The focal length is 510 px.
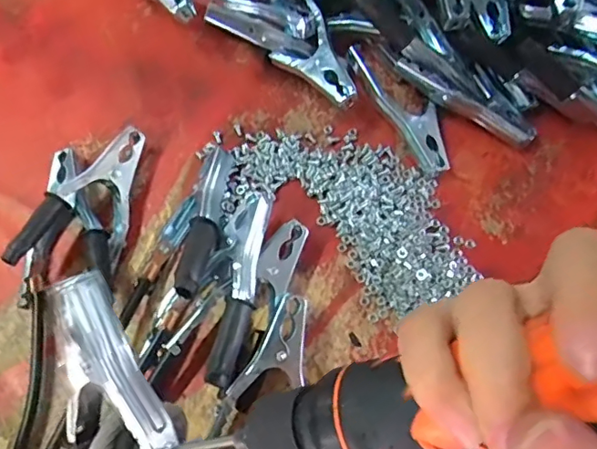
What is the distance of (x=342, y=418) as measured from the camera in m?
0.17

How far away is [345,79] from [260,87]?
92mm

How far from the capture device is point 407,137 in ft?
1.50

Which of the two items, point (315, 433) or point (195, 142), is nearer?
point (315, 433)

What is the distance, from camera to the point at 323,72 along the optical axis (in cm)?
45.4

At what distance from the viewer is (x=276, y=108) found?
488 millimetres

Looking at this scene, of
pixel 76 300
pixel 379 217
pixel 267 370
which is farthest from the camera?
pixel 379 217

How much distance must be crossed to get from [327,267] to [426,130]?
0.15m

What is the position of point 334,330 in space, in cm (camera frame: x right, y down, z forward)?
(3.0, 8.6, 41.7)

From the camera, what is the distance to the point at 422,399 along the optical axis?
15.0 centimetres

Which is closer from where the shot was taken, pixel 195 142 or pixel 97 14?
pixel 195 142

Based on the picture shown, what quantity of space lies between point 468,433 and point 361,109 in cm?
37.5

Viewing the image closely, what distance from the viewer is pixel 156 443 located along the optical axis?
24.8 centimetres

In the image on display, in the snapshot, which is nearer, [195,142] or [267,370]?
[267,370]

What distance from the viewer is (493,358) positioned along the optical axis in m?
0.14

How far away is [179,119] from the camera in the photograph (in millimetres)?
484

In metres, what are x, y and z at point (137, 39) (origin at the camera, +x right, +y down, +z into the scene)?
(-0.161, -0.184, 0.517)

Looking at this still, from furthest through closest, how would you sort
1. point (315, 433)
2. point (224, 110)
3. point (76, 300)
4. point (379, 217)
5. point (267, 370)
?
point (224, 110) > point (379, 217) > point (267, 370) > point (76, 300) > point (315, 433)

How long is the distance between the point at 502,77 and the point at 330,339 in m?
0.28

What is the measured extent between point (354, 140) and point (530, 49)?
166mm

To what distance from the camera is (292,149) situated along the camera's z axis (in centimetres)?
46.8

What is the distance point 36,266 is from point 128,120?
6.19 inches

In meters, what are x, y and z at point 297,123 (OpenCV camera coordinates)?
(-0.001, -0.094, 0.484)
